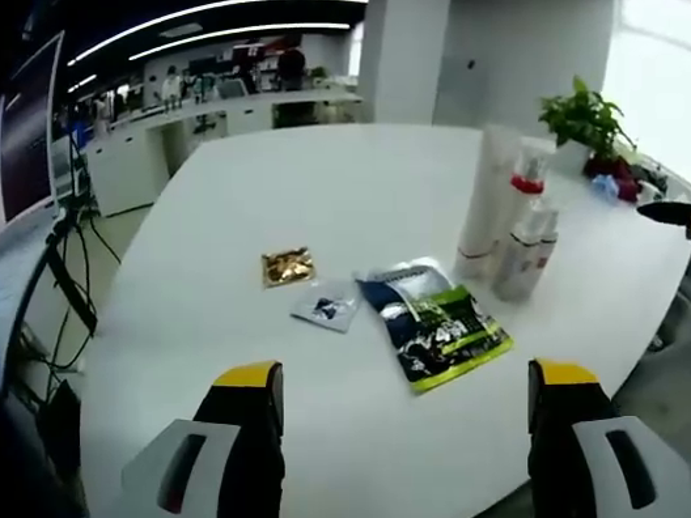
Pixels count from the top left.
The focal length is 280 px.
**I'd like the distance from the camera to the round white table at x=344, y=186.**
20.9 inches.

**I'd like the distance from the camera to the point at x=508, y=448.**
6.0 inches.

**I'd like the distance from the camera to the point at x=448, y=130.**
42.1 inches.

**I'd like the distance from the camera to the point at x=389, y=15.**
71.7 inches.

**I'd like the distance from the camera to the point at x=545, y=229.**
9.0 inches.

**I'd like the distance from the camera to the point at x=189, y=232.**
16.2 inches.

